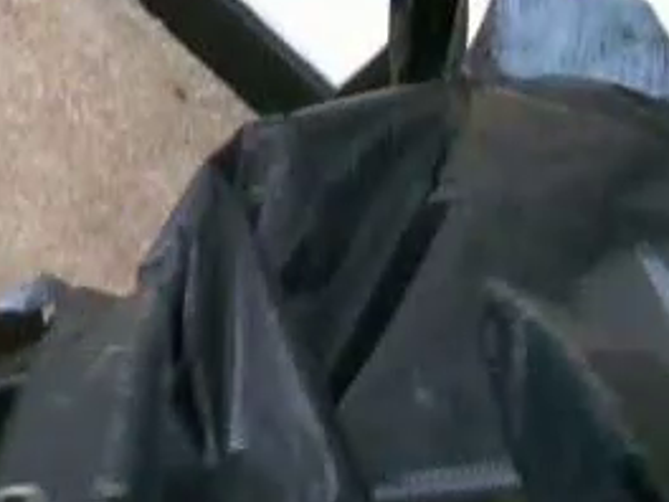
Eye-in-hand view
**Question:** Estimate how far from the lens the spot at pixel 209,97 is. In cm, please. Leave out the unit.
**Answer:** 56.7

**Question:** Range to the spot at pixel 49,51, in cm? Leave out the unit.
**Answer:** 53.6

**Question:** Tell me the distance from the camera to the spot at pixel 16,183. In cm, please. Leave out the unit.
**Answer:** 48.2

